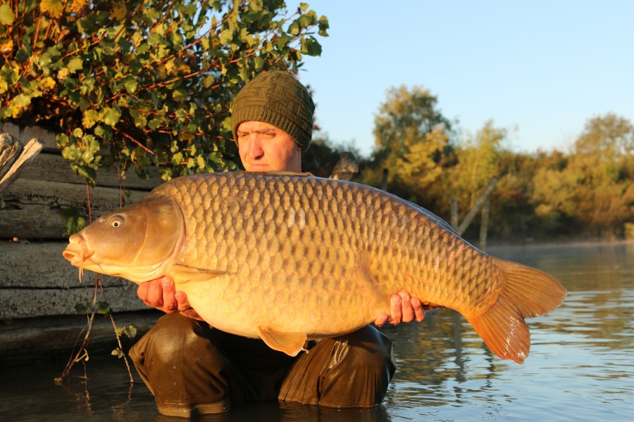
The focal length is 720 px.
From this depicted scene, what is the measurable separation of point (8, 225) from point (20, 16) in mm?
1211

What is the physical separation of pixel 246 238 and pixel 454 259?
76 centimetres

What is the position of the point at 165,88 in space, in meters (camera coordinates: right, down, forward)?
(-0.97, -0.78, 4.62)

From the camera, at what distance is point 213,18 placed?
14.7 ft

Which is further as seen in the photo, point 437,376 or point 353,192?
point 437,376

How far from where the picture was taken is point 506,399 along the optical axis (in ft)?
11.0

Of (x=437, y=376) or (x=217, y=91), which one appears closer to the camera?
(x=437, y=376)

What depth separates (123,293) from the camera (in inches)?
184

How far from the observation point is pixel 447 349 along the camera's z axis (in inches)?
199

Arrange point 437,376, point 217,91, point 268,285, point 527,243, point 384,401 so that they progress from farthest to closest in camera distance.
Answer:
point 527,243 > point 217,91 > point 437,376 > point 384,401 > point 268,285

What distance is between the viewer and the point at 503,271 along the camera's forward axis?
269 centimetres

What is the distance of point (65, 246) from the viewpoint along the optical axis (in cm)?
440

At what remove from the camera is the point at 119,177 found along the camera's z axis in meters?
4.79

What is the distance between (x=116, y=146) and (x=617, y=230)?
38986 millimetres

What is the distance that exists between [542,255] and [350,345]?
21.9 metres

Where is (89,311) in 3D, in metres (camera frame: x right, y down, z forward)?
(-1.37, 0.61, 4.37)

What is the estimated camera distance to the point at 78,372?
166 inches

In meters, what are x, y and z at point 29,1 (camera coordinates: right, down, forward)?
(-1.51, -1.10, 3.78)

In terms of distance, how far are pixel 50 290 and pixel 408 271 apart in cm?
256

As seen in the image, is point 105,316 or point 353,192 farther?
point 105,316

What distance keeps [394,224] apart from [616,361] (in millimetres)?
2411

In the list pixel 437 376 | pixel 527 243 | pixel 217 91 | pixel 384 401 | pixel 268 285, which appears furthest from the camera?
pixel 527 243

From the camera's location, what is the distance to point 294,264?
251cm
